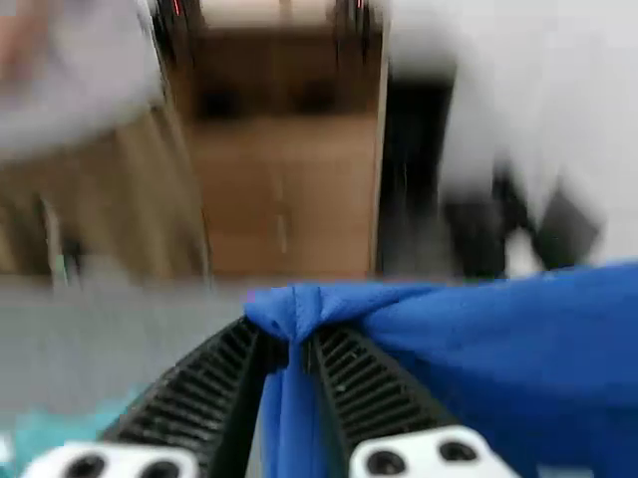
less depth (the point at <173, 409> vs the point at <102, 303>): The point at <173, 409>
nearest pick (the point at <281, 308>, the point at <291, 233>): The point at <281, 308>
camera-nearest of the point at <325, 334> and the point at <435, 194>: The point at <325, 334>
